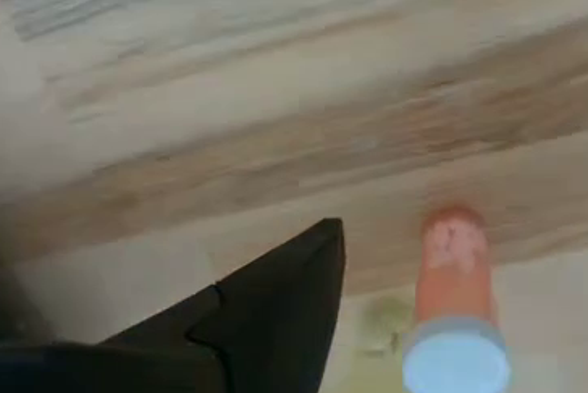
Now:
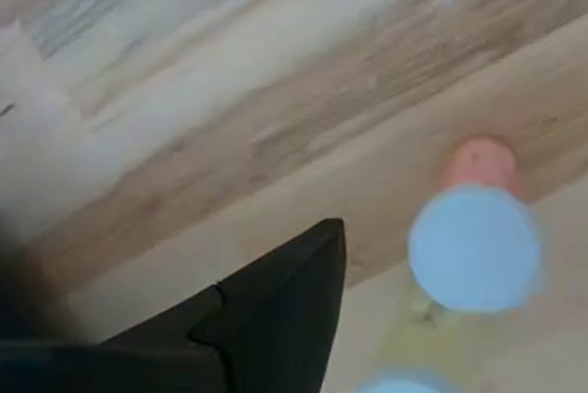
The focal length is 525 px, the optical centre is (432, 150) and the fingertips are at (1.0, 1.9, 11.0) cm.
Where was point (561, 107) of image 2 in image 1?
[537, 201]
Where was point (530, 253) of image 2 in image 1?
[498, 361]
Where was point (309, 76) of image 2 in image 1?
[312, 124]
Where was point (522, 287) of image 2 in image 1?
[490, 390]
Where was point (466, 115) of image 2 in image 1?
[453, 190]
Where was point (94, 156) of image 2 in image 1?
[68, 145]
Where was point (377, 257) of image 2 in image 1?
[351, 284]
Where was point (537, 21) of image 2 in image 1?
[537, 128]
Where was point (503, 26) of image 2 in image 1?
[506, 125]
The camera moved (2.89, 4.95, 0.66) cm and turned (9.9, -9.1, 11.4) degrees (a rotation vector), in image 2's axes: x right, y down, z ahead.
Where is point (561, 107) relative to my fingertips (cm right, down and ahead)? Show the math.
In image 1: (537, 201)
Lens distortion: small
With the camera's turn undone = (537, 201) rotated by (-9.9, 9.1, -11.4) degrees = (650, 267)
Parallax in y = 267 − 107 = 160 px
Pixels from centre = 267 − 150 = 117 px
Depth = (focal length × move down − pixels from centre × move ahead) / parallax = (525 × 4.95 − 117 × 0.66) / 160 = (2598.75 − 77.22) / 160 = 2521.53 / 160 = 15.8 cm
Right of the camera = (x − centre x) × depth / focal length = (561 − 432) × 15.8 / 525 = 3.9 cm
Down from the camera = (y − centre y) × depth / focal length = (107 − 150) × 15.8 / 525 = -1.3 cm
Offset = (right, down, depth) − fingertips = (3.9, -1.3, 15.8) − (1.0, 1.9, 11.0) = (2.9, -3.2, 4.8) cm
Would closing now pinch that exact spot? no
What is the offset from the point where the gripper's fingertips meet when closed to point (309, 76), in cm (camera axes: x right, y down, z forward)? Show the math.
In image 1: (312, 124)
Lens distortion: small
With the camera's turn undone = (312, 124) rotated by (-9.9, 9.1, -11.4) degrees = (403, 230)
Parallax in y = 230 − 76 = 154 px
Pixels from centre = 230 − 150 = 80 px
Depth = (focal length × move down − pixels from centre × move ahead) / parallax = (525 × 4.95 − 80 × 0.66) / 154 = (2598.75 − 52.8) / 154 = 2545.95 / 154 = 16.5 cm
Right of the camera = (x − centre x) × depth / focal length = (309 − 432) × 16.5 / 525 = -3.9 cm
Down from the camera = (y − centre y) × depth / focal length = (76 − 150) × 16.5 / 525 = -2.3 cm
Offset = (right, down, depth) − fingertips = (-3.9, -2.3, 16.5) − (1.0, 1.9, 11.0) = (-4.9, -4.2, 5.5) cm
Would closing now pinch that exact spot? no
